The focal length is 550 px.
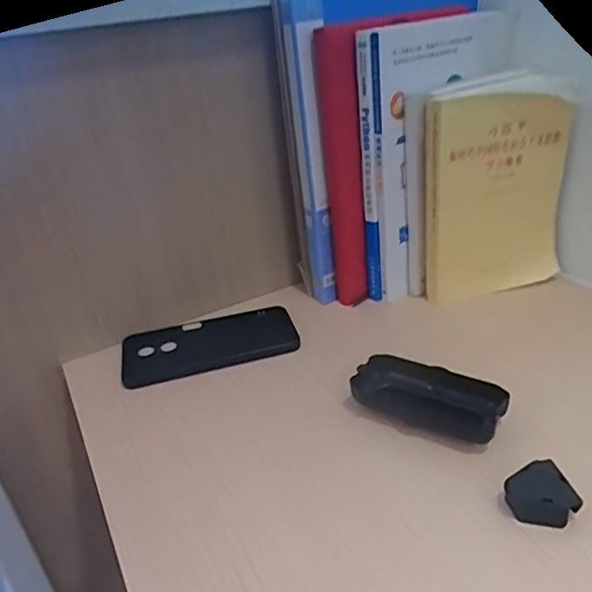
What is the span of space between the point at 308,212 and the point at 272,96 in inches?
4.73

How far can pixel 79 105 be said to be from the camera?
452mm

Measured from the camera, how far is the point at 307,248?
57.3cm

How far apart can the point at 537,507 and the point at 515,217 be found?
0.309 metres

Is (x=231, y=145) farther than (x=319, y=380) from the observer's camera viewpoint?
Yes

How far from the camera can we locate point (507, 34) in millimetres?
543

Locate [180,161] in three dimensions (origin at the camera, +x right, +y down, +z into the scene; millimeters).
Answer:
(-114, -133, 543)

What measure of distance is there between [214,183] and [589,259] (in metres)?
0.413

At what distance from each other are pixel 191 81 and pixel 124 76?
0.196 feet

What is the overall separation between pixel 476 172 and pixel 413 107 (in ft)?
0.277

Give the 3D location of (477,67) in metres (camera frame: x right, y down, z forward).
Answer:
(0.179, -0.226, 0.540)

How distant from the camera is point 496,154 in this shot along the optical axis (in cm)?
50.9

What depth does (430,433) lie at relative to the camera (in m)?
0.400

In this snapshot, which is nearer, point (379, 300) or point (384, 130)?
point (384, 130)

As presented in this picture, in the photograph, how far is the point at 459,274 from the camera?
1.825 ft

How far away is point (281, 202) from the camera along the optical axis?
1.974ft

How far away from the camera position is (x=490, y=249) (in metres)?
0.553

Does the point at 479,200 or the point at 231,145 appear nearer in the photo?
the point at 479,200

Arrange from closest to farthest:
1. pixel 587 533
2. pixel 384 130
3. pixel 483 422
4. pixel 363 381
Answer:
pixel 587 533 → pixel 483 422 → pixel 363 381 → pixel 384 130

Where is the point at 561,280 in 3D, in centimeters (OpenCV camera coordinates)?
(27.5, -1.6, 56.8)

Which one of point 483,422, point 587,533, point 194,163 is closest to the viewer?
point 587,533

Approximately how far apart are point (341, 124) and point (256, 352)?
225 millimetres

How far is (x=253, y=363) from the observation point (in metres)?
0.501
